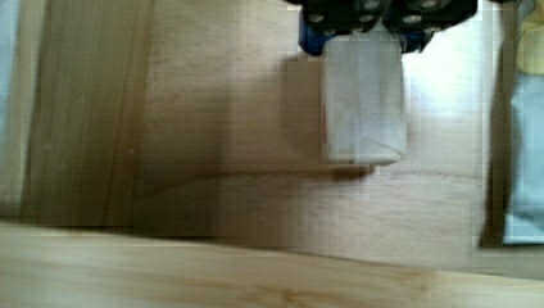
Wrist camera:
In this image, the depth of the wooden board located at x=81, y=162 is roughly 14.6 centimetres.
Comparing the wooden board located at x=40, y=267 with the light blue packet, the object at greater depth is the light blue packet.
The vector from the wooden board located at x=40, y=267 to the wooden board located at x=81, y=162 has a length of 5.4 centimetres.
